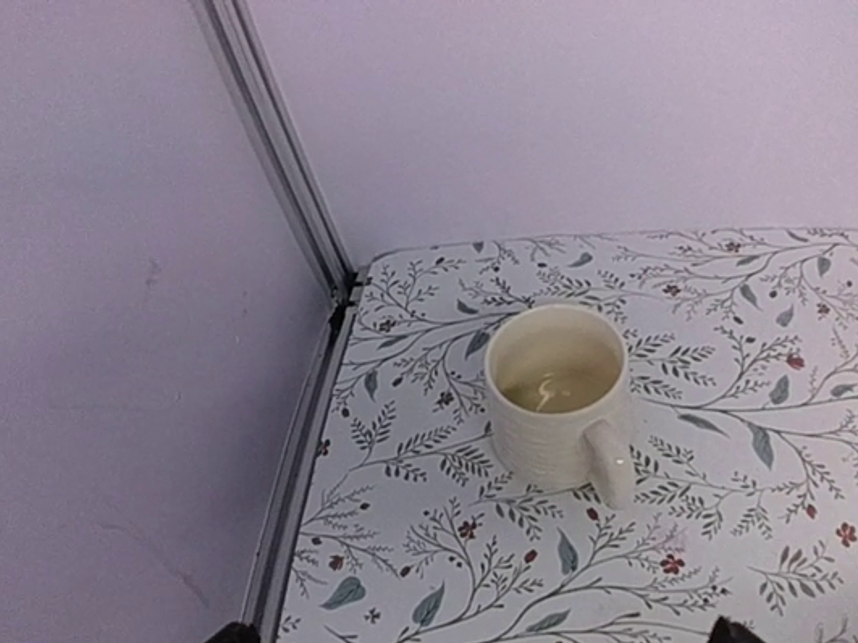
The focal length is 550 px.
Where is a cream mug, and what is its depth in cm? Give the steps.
Position in the image: (556, 356)
Endpoints: (552, 304), (563, 488)
Size in the image = √((563 − 552)² + (488 − 304)²) = 184 px
True size ≈ 12.2 cm
Depth = focal length × true size / size in the image = 550 × 12.2 / 184 = 36.5 cm
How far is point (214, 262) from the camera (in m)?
0.392
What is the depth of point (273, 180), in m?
0.463
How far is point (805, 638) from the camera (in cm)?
27.5
